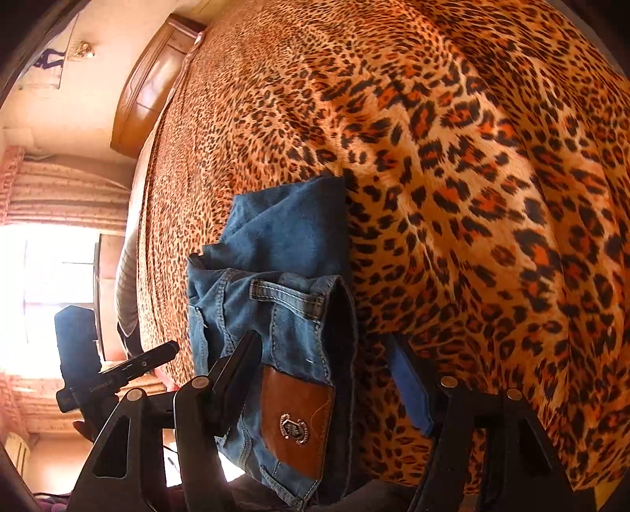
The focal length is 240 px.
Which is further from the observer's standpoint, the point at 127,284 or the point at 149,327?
the point at 127,284

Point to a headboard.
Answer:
(146, 91)

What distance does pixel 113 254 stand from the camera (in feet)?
6.472

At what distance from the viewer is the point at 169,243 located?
0.405 meters

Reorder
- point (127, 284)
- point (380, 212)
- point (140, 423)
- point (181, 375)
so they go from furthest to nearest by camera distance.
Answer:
1. point (127, 284)
2. point (181, 375)
3. point (380, 212)
4. point (140, 423)

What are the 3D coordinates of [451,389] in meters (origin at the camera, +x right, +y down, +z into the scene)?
(0.046, 0.042, 0.069)

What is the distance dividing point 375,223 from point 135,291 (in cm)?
96.4

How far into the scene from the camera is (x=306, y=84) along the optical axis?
0.192 metres

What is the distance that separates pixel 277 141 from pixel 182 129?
17.97 inches

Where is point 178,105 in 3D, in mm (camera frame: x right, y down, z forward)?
(-471, -549, 564)

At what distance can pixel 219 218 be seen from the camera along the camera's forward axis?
0.271m

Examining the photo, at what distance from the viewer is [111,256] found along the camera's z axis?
194.6cm

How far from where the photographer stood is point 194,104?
43.3 cm

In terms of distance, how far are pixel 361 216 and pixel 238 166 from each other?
0.180 metres

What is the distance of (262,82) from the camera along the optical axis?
0.810 feet

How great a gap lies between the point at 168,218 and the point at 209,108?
0.239m

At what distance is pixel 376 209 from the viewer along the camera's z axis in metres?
0.146

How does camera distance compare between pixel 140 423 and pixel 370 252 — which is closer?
pixel 140 423

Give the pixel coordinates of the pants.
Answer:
[284, 276]
